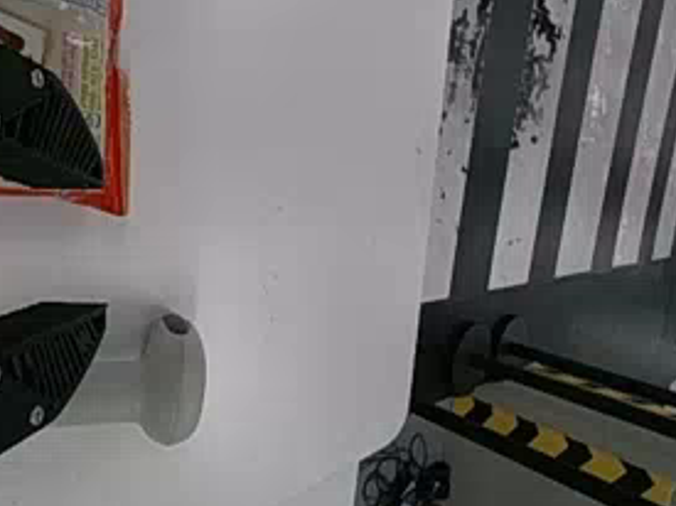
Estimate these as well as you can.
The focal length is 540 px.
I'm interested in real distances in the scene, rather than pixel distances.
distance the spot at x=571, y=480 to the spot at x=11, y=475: 132 centimetres
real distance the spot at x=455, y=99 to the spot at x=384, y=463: 138 centimetres
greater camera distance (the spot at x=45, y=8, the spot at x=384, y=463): the spot at x=384, y=463
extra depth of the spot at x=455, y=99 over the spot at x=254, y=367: 152 centimetres
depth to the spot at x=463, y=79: 196 centimetres
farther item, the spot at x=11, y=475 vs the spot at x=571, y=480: the spot at x=571, y=480
